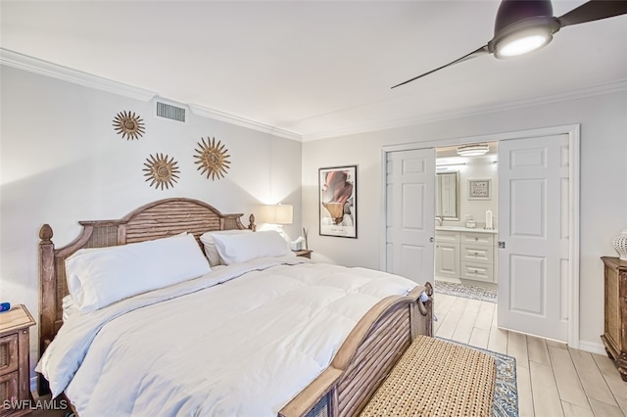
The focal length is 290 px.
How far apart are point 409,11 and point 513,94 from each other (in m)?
1.91

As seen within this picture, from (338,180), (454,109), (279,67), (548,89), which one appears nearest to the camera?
(279,67)

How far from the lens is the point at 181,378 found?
3.76ft

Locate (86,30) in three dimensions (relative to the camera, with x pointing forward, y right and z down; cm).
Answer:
(181, -141, -111)

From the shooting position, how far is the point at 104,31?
183 cm

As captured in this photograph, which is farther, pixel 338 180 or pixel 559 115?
pixel 338 180

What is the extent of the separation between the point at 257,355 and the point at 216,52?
198 centimetres

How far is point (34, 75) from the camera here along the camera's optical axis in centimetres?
218

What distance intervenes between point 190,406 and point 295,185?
3.70 meters

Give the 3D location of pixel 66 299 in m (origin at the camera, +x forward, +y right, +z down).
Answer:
(2.21, -1.88, 0.69)

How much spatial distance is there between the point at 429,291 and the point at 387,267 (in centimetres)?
153

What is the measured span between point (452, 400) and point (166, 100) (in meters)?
3.33

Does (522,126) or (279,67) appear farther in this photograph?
(522,126)

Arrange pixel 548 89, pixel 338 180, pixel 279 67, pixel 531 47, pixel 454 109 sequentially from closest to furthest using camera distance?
1. pixel 531 47
2. pixel 279 67
3. pixel 548 89
4. pixel 454 109
5. pixel 338 180

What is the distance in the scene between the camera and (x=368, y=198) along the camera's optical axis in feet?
13.4

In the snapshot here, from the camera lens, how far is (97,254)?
2002mm

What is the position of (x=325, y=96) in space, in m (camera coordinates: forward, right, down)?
(2.93, 0.12, -1.13)

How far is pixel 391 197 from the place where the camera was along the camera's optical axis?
3957 mm

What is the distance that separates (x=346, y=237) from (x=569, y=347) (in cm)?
264

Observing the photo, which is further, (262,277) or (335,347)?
(262,277)

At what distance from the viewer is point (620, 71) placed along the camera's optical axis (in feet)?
7.85

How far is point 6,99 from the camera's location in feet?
6.77

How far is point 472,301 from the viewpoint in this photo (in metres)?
4.11
